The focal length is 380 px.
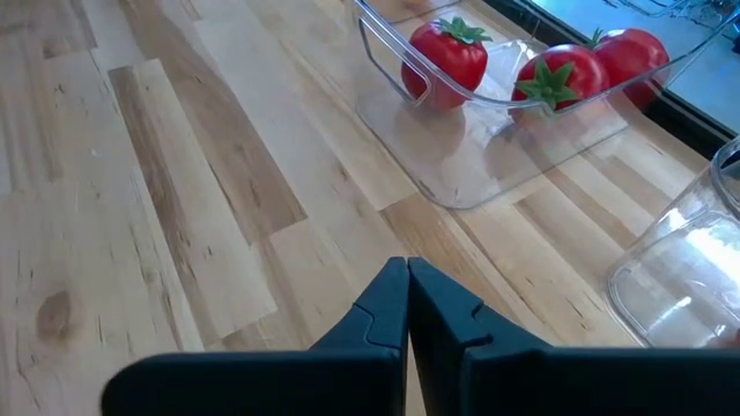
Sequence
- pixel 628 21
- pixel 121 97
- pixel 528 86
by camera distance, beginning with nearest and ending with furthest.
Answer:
pixel 528 86, pixel 121 97, pixel 628 21

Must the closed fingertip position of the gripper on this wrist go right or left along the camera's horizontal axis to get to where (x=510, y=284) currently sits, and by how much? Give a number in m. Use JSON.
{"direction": "right", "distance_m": 0.077}

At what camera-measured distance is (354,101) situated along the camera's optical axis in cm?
33.3

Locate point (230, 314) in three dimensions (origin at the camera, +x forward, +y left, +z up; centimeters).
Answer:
(21.8, 8.5, -6.1)

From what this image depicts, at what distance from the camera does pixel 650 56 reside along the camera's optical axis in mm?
288

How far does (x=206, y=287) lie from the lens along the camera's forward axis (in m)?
0.23

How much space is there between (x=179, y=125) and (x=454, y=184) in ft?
0.74

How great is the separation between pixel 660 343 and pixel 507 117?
171 millimetres

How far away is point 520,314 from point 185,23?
0.41 metres

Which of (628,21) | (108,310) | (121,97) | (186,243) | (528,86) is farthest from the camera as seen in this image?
(628,21)

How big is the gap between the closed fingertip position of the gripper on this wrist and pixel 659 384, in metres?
0.08

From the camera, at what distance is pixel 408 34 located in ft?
1.31

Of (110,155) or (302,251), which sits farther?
(110,155)

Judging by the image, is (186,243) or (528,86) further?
(528,86)

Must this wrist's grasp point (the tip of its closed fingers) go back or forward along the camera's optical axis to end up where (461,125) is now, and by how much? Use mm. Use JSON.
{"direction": "forward", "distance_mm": 99}

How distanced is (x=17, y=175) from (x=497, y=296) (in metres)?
0.34

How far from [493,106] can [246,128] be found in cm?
20.2

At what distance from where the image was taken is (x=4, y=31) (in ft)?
1.17

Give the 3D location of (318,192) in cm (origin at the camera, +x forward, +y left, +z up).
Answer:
(27.4, 4.1, 1.3)

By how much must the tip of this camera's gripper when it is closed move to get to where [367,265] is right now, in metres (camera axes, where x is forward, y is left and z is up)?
(0.135, 0.016, -0.017)

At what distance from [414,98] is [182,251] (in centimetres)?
17.5

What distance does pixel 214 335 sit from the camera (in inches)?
8.32

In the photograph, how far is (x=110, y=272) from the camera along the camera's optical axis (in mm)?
228

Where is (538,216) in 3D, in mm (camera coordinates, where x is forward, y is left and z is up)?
(275, -119, -5)

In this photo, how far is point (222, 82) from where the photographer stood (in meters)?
0.34

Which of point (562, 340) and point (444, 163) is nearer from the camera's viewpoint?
point (562, 340)

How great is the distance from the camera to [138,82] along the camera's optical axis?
0.33 metres
